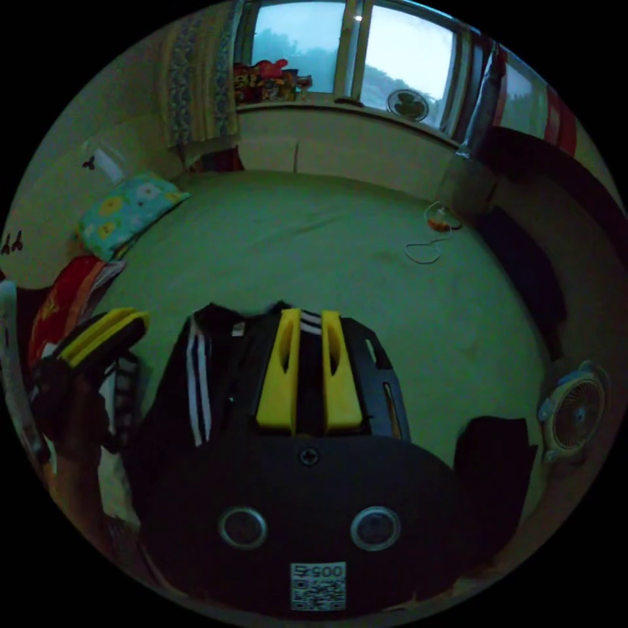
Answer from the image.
Question: How far does the surface at (243, 236) lie from the point of view of this shot in cm? A rough figure will do. Digits only.
Answer: 63

Question: How far from the camera would you say the surface at (192, 174) is in cm? A rough figure will do. Digits only.
Answer: 104

Question: What's the z-distance of the surface at (461, 204) from the camera in cm? A rough figure will do. Digits only.
Answer: 104

